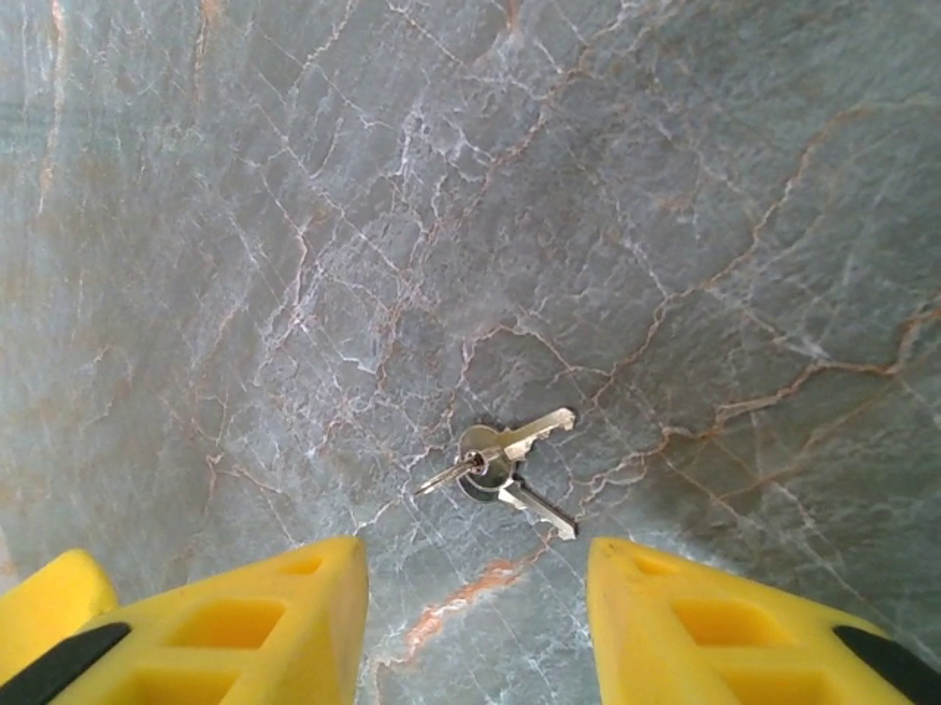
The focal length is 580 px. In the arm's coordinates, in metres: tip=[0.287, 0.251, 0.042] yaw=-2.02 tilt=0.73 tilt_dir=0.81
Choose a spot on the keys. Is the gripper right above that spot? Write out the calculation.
Keys: at (502, 463)
Where the gripper would land: (565, 501)
Error right in the picture ≈ -0.015 m
Error up in the picture ≈ 0.004 m
Picture right, in the arm's axes = (cos(yaw), sin(yaw)) = (cos(-2.02), sin(-2.02)) = (-0.434, -0.901)
Picture up, in the arm's axes = (-sin(yaw), cos(yaw)) = (0.901, -0.434)
Move = error right * picture right + error up * picture up = -0.015 * (-0.434, -0.901) + 0.004 * (0.901, -0.434) = (0.010, 0.012) m
Goal = tip + move = (0.287, 0.251) + (0.010, 0.012) = (0.297, 0.263) m
Distance to move = sqrt(0.010^2 + 0.012^2) = 0.016 m
Lined up (within 0.02 m)? 0.016 < 0.02, so yes
